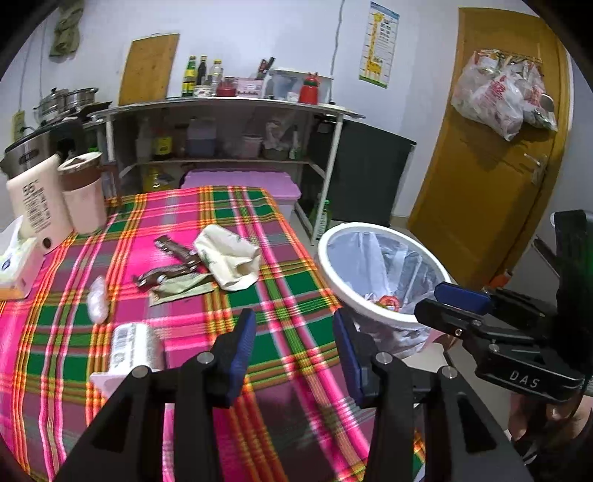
closest to lens, the crumpled cream paper bag near (230, 260) or the white labelled roll near (133, 350):
The white labelled roll.
closer: the point at (182, 82) or the green flat packet near (181, 291):
The green flat packet near (181, 291).
the point at (141, 169) camera depth:
104.5 cm.
